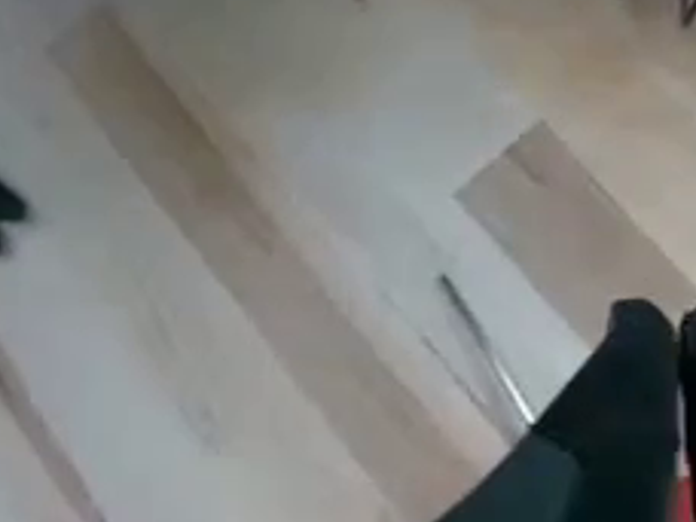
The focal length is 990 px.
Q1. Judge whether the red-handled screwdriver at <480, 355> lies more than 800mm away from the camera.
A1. Nope

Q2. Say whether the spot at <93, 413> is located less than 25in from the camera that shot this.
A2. Yep

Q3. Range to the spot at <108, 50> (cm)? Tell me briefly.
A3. The distance from the camera to the spot at <108, 50> is 42.3cm.

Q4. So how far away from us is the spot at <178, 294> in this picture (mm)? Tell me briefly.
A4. From where the picture was taken, the spot at <178, 294> is about 394mm away.

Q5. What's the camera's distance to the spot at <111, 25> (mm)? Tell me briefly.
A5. The spot at <111, 25> appears at a camera distance of 425mm.

